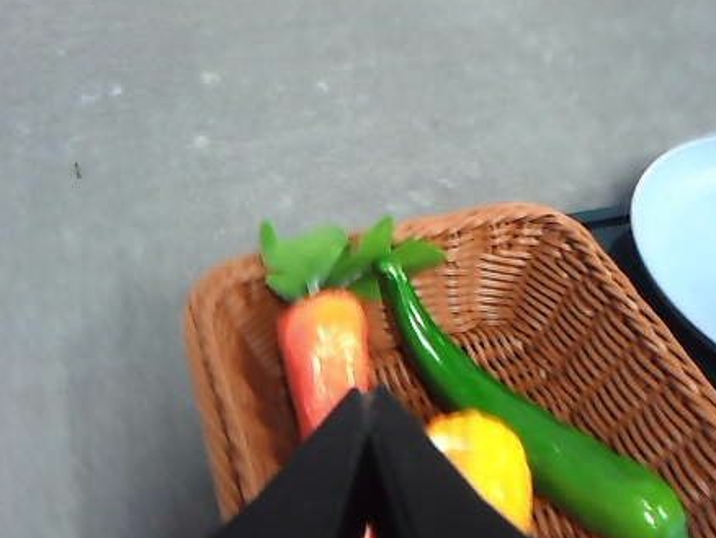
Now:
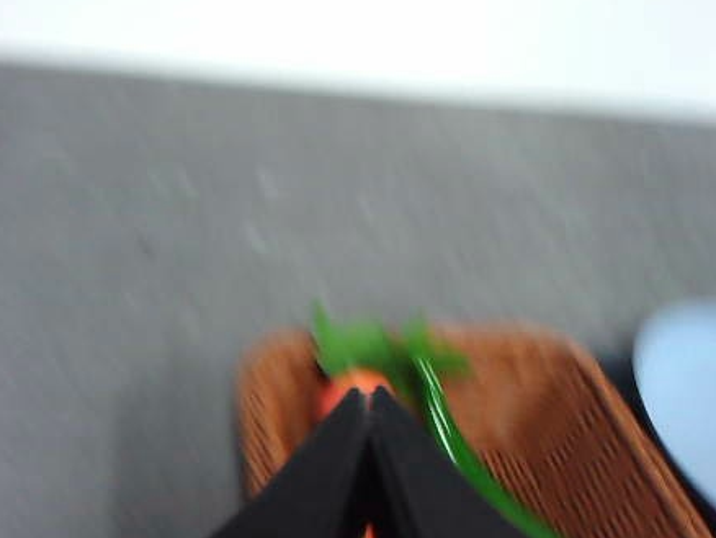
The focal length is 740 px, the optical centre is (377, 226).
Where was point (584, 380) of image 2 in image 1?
[578, 257]
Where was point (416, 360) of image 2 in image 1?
[384, 267]
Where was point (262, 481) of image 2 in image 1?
[219, 439]
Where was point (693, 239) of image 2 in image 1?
[689, 54]
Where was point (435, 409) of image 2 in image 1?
[411, 314]
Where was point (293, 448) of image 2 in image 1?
[259, 384]
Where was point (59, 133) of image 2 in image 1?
out of view
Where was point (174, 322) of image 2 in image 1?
[120, 252]
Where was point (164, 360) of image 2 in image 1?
[114, 297]
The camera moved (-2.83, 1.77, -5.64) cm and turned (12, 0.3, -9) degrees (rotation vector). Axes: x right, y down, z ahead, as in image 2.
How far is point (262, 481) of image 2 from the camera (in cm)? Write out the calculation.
Same point in image 1: (219, 439)
Lens distortion: small
Corrected for the turn = (219, 439) rotated by (-12, -0.3, 9) degrees = (154, 589)
Disparity in x = 154 - 262 = -108 px
Pixels from centre = 154 - 377 = -223 px
Depth = (focal length * move right - pixels from centre * move ahead) / disparity = (740 * (-2.83) - (-223) * (-5.64)) / (-108) = (-2094.2 - 1257.72) / (-108) = -3351.92 / (-108) = 31.0 cm
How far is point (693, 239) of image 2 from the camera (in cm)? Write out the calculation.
Same point in image 1: (689, 54)
Lens distortion: small
Corrected for the turn = (689, 54) rotated by (-12, -0.3, 9) degrees = (689, 261)
Disparity in y = 261 - 239 = 22 px
Pixels from centre = 261 - 226 = 35 px
Depth = (focal length * move down - pixels from centre * move ahead) / disparity = (740 * 1.77 - 35 * (-5.64)) / 22 = (1309.8 - (-197.4)) / 22 = 1507.2 / 22 = 68.5 cm
